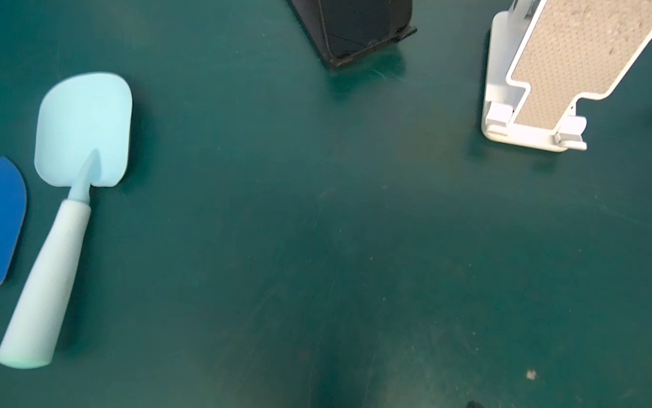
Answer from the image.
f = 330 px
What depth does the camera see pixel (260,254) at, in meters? 0.227 meters from the camera.
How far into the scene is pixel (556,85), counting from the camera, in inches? It's 8.2 inches away.
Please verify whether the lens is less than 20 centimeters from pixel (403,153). No
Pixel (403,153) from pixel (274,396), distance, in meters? Somewhere around 0.182 meters.
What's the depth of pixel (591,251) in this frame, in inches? Maybe 8.7 inches.
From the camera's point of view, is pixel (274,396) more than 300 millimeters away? No
